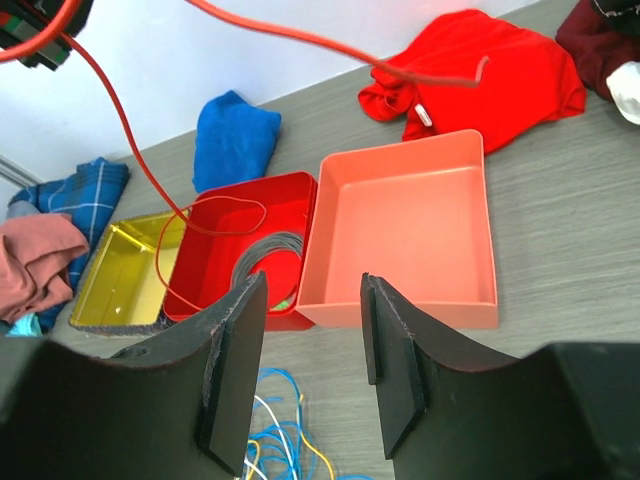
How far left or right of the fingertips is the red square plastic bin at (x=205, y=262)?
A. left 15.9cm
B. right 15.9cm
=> A. left 15.9cm
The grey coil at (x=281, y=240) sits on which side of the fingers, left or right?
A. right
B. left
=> B. left
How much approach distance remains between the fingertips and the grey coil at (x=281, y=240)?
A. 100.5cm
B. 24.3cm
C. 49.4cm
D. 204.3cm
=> B. 24.3cm
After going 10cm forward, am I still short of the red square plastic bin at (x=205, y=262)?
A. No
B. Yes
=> B. Yes
